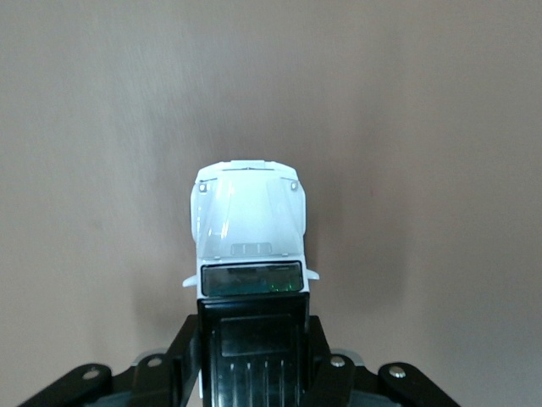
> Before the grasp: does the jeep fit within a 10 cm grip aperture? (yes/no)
yes
